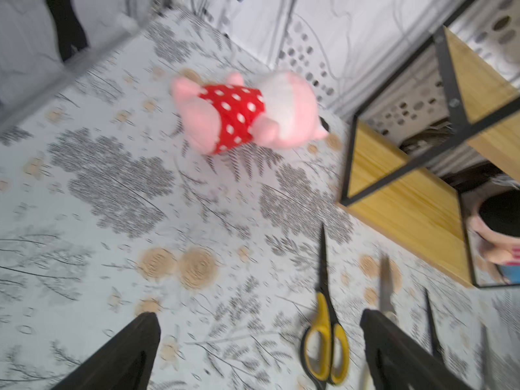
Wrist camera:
The up/down offset of the scissors seen at 324,372 from the tool axis, in the gripper's frame, is 16.2 centimetres down.
Moving straight along its axis, the tool tip reaches the level of the scissors seen at 324,372 after 6.1 centimetres.
With the gripper as reference, the scissors seen at 324,372 sit to the right.
